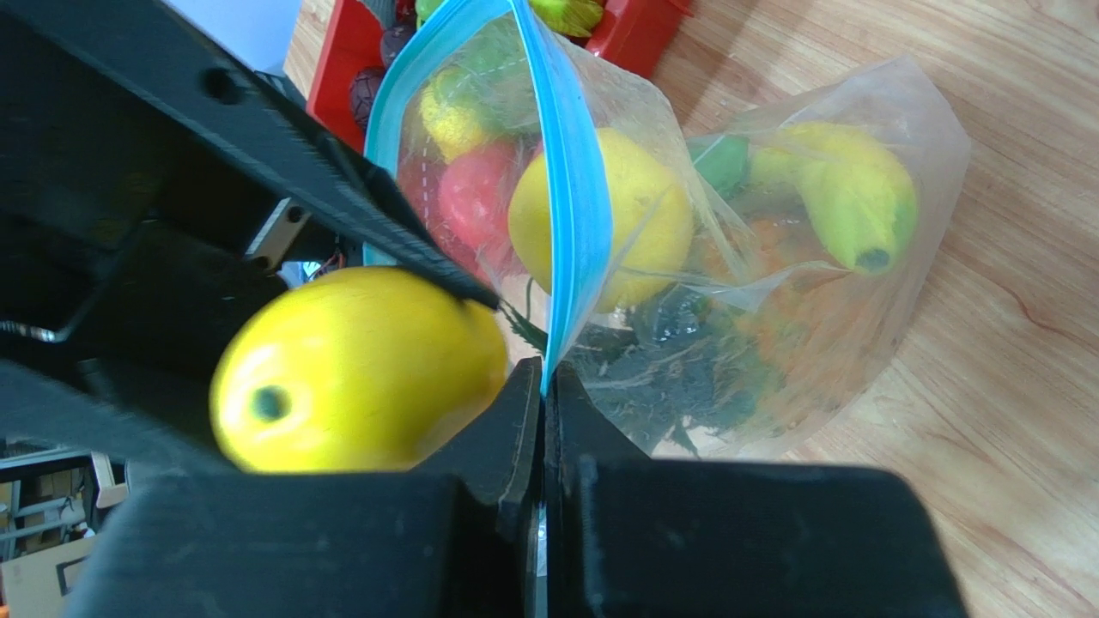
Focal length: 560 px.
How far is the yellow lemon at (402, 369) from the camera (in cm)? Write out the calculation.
Actual size ≈ 6.4 cm
Opposite edges: (217, 369), (506, 369)
Apparent size = 506 − 217 = 289 px
Depth = focal length × actual size ÷ apparent size = 560 × 6.4 ÷ 289 = 12.4 cm
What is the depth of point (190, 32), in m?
0.12
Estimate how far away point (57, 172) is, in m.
0.13
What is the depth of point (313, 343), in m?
0.11
